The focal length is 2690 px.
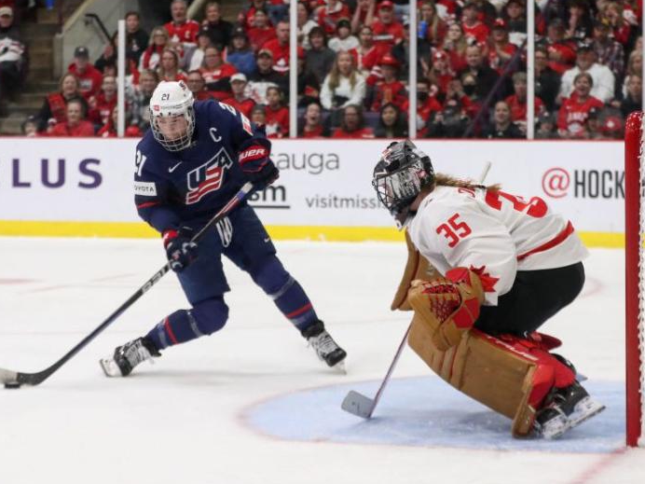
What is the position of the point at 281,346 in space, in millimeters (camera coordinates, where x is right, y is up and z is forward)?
(-153, -384, 9914)

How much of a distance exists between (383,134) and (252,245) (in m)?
9.36

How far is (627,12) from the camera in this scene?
1714 cm

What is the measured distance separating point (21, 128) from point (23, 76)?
0.85 metres

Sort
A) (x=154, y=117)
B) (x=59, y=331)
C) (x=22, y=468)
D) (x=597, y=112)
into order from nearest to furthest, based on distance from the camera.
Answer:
(x=22, y=468)
(x=154, y=117)
(x=59, y=331)
(x=597, y=112)

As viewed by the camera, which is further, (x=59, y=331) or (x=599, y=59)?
(x=599, y=59)

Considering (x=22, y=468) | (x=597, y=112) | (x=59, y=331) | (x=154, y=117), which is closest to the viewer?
(x=22, y=468)

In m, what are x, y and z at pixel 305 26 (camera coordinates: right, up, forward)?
(-0.12, 1.48, 18.51)

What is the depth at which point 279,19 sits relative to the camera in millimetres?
19044

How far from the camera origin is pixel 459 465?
6.01 meters

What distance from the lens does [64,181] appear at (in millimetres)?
19309

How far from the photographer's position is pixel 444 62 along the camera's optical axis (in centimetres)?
1802

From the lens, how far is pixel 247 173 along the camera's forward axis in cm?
880

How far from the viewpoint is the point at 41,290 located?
43.8 feet

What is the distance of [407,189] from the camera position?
6.62m

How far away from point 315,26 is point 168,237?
10.2 meters

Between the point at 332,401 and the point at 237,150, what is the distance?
143cm

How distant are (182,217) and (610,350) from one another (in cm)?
163

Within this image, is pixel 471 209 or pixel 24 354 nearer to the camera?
pixel 471 209

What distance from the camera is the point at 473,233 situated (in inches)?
251

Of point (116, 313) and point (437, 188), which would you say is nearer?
point (437, 188)

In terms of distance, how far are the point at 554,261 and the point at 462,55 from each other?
1116 centimetres

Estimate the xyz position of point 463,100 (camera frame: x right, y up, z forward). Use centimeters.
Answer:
(93, 94, 1781)
